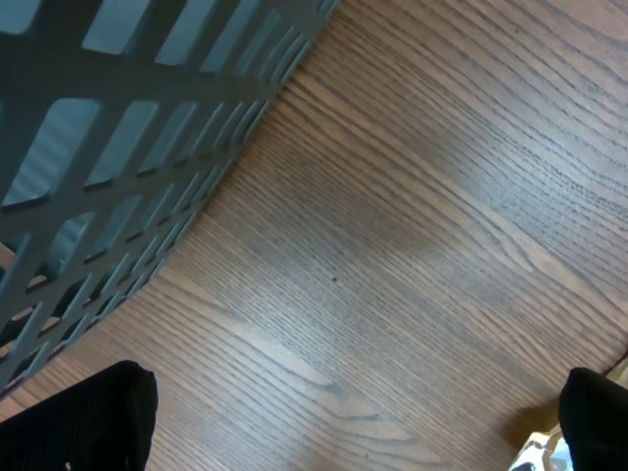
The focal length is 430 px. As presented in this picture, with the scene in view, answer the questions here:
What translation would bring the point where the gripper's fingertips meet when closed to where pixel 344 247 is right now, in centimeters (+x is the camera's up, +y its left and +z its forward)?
(2.6, -1.3, 18.4)

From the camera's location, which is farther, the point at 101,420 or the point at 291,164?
the point at 291,164

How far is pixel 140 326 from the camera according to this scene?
0.331 meters

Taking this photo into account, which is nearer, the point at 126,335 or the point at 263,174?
the point at 263,174

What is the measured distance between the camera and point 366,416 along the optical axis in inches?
12.03

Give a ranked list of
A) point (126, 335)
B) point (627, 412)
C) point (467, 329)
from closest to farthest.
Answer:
point (627, 412) → point (467, 329) → point (126, 335)

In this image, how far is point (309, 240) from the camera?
0.929 feet

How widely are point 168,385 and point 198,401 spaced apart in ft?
0.087

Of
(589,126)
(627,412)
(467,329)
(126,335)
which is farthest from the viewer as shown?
(126,335)

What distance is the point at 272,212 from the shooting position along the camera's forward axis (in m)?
0.285

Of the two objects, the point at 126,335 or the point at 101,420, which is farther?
the point at 126,335

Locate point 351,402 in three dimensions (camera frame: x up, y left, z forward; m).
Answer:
(-0.121, -0.027, 0.305)

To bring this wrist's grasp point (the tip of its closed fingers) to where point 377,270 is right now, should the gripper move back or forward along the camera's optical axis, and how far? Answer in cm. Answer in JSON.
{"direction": "forward", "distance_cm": 18.2}

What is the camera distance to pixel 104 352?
0.346 metres

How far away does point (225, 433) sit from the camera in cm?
33.8

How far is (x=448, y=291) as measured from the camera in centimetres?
26.9

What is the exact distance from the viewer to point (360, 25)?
0.245 metres

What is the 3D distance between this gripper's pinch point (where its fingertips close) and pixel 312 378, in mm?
224

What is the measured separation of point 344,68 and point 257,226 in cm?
11.5

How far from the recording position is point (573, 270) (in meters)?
0.247

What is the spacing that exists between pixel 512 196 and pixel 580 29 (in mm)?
97

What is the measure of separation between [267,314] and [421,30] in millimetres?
208

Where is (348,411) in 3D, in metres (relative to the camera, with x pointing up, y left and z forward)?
(-0.128, -0.026, 0.308)

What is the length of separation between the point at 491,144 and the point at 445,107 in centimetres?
3.5

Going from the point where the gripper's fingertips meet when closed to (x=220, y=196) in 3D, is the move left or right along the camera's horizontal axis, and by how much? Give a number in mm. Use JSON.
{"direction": "left", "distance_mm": 70}

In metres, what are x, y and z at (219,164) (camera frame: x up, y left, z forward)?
(0.041, 0.054, 0.251)

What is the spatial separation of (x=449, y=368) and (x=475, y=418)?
42mm
